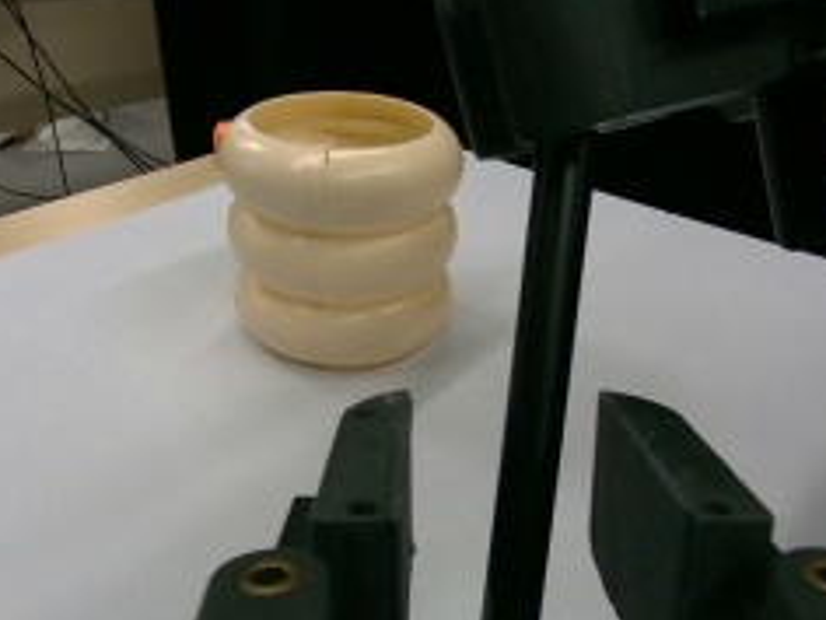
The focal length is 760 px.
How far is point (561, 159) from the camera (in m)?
0.089
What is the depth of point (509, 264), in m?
0.447
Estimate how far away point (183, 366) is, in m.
0.342
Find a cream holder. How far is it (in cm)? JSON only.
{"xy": [344, 162], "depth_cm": 28.7}
